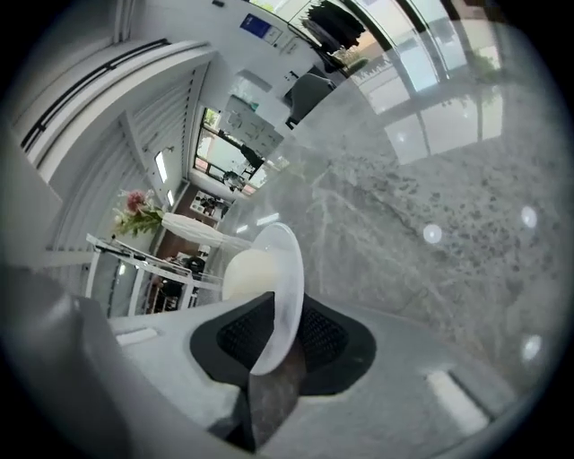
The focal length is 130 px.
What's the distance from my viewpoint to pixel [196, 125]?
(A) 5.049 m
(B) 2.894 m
(B)

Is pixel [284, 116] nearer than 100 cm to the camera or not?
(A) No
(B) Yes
(A)

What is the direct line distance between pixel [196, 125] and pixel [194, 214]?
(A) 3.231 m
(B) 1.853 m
(A)

